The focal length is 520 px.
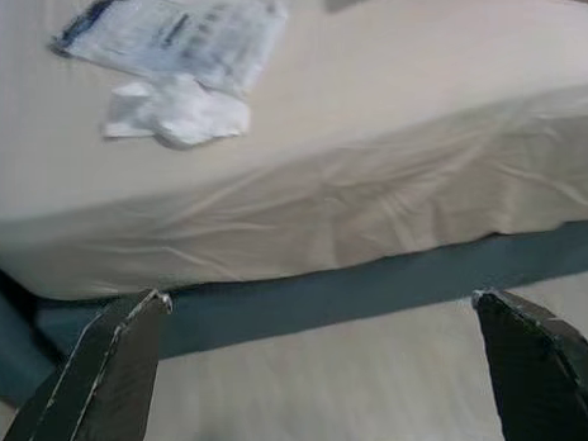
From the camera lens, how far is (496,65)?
0.63 meters

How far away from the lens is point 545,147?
61.5cm

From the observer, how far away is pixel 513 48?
639 millimetres

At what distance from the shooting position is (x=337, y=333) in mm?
932

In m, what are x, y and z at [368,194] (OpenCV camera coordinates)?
(0.085, -0.029, 0.609)

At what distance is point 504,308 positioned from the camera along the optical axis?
9.8cm

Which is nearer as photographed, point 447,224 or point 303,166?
point 303,166

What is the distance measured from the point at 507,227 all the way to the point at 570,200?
8.4 cm

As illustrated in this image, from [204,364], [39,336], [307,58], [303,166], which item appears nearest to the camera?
[303,166]

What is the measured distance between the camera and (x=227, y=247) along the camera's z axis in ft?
2.06

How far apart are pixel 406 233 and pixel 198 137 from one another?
29.0cm

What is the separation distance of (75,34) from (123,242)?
365 mm

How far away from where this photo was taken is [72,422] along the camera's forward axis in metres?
0.07

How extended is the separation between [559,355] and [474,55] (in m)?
0.63

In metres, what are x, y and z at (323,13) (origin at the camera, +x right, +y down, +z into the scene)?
(0.039, -0.275, 0.714)

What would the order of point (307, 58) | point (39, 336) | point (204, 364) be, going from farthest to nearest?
point (204, 364)
point (39, 336)
point (307, 58)

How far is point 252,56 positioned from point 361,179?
0.741 ft

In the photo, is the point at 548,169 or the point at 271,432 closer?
the point at 548,169

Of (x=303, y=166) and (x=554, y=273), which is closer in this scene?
(x=303, y=166)

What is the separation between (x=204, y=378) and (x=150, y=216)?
0.41m

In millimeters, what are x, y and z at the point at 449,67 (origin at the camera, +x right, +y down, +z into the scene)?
(184, -180, 636)

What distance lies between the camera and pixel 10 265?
600mm

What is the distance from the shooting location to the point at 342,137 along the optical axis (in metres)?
0.60
